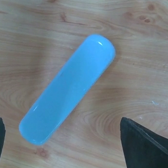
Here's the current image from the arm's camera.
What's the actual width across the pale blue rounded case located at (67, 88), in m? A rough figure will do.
0.03 metres

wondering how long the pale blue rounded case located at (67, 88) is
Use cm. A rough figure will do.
10 centimetres

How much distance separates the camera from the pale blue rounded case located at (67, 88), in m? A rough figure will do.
0.17 metres

